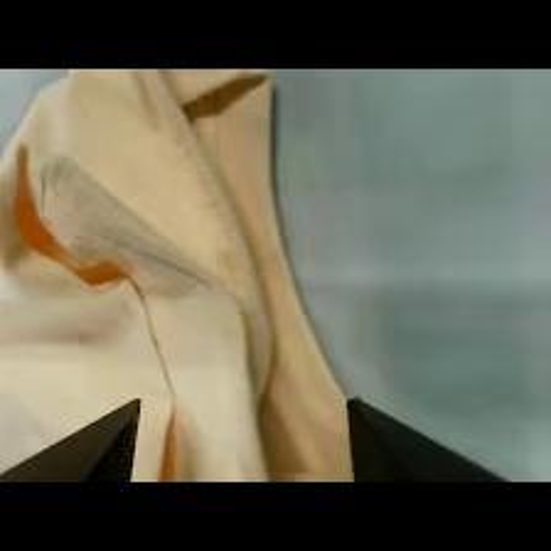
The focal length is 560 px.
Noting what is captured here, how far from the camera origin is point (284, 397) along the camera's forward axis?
7.89 inches

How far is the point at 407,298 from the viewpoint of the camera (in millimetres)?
170

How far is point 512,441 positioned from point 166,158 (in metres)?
0.144

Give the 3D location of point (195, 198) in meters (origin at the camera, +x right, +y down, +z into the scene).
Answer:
(-0.016, -0.038, 0.200)

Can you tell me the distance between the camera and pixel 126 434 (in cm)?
17.6

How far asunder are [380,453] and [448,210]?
0.238ft

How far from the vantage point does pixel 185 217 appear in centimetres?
20.1

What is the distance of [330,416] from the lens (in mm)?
196

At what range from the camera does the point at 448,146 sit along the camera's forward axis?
0.156 metres

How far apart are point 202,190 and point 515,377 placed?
0.116 metres

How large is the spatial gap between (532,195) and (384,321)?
0.177ft

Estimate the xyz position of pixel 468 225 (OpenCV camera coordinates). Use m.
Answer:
(0.063, -0.022, 0.155)

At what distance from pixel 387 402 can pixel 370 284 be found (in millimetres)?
39

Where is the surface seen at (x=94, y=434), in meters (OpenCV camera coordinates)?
(-0.041, 0.036, 0.160)

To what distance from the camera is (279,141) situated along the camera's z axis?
189 millimetres

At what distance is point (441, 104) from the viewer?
154mm

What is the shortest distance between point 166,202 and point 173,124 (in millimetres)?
28

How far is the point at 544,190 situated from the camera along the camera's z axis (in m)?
0.143
